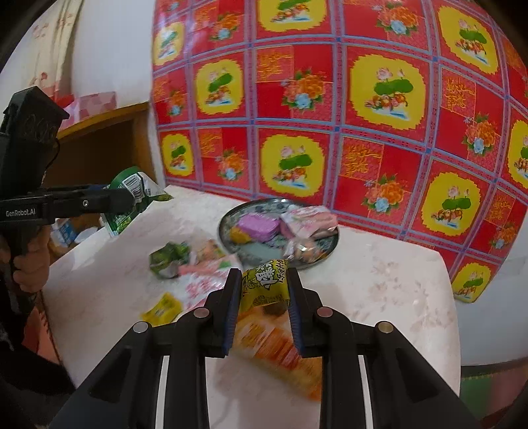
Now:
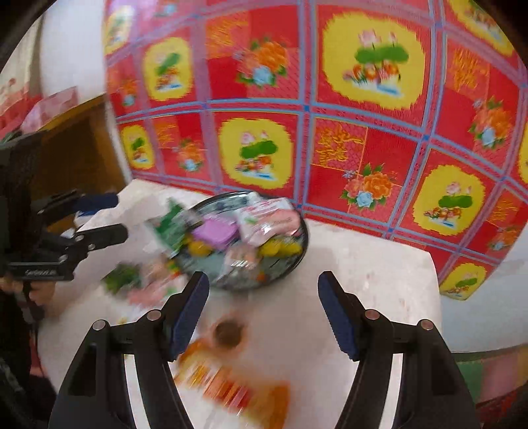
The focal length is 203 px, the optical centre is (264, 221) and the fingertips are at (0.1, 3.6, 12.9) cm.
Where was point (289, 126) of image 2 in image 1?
[322, 143]
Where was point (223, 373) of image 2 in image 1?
[277, 333]
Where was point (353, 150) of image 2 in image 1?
[372, 163]
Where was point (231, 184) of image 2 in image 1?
[266, 192]
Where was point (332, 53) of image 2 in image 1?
[357, 86]
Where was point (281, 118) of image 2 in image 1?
[316, 136]
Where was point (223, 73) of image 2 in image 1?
[270, 96]
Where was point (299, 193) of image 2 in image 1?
[327, 200]
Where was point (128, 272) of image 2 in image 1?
[178, 250]
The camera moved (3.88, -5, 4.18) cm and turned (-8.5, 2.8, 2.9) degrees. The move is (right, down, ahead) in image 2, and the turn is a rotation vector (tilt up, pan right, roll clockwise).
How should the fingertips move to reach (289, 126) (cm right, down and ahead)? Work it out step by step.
Match in image 1: (322, 143)
Lens distortion: too large to triangulate
Depth by eye ≈ 23.2 cm
Right of the camera ≈ 3.1 cm
Down from the camera ≈ -11.8 cm
Offset = (right, down, depth) - fingertips = (3.1, -11.8, 23.2) - (0.1, 3.6, 12.9) = (3.0, -15.4, 10.3) cm
Would closing now pinch that exact spot? no
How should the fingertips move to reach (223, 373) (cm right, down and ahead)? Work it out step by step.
Match in image 1: (277, 333)
Lens distortion: too large to triangulate
Depth by eye ≈ 12.4 cm
Right of the camera ≈ -3.2 cm
Down from the camera ≈ 11.9 cm
Offset = (right, down, depth) - fingertips = (-3.2, 11.9, 12.4) - (0.1, 3.6, 12.9) = (-3.3, 8.3, -0.5) cm
Would closing now pinch that exact spot? no
